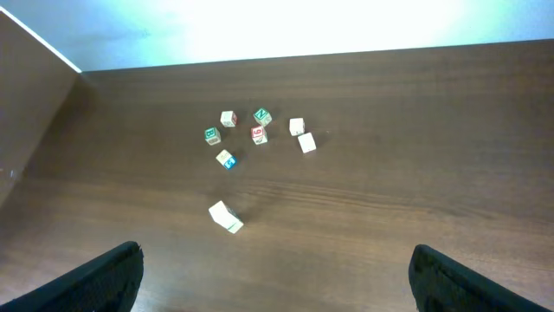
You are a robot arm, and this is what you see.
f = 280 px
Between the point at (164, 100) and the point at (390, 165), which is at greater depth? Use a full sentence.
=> Of the point at (164, 100) and the point at (390, 165), the camera is farther from the point at (164, 100).
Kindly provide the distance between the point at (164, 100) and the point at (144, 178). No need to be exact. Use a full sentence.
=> The distance separating the point at (164, 100) and the point at (144, 178) is roughly 26 centimeters.
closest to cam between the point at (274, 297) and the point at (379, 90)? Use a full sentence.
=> Of the point at (379, 90) and the point at (274, 297), the one nearer the lens is the point at (274, 297).
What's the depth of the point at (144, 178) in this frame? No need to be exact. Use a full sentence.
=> In camera coordinates, the point at (144, 178) has a depth of 73 centimeters.
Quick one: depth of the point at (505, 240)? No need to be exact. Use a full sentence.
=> In this image, the depth of the point at (505, 240) is roughly 47 centimeters.
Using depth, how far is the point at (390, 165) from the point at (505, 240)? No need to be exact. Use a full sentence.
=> The segment joining the point at (390, 165) and the point at (505, 240) has a length of 22 centimeters.
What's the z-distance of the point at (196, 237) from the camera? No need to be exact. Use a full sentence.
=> Looking through the camera, the point at (196, 237) is about 62 centimeters away.
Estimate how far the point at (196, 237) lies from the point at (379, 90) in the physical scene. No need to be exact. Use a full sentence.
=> Measured point to point, the point at (379, 90) and the point at (196, 237) are 55 centimeters apart.
